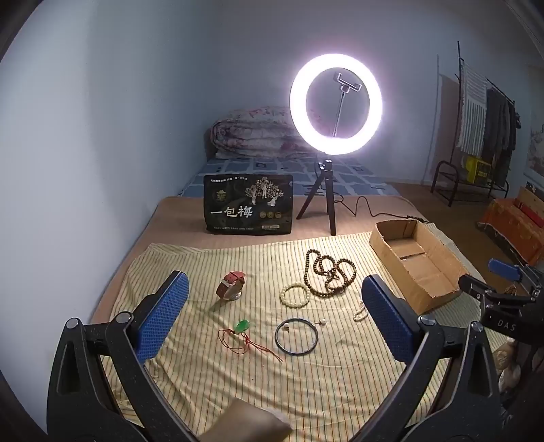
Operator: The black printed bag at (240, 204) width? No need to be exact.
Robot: 0.16 meters
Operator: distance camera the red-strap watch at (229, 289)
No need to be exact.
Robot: 0.34 meters
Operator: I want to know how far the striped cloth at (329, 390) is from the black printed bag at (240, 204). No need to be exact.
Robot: 0.46 meters
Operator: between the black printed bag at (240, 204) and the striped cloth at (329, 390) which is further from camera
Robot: The black printed bag
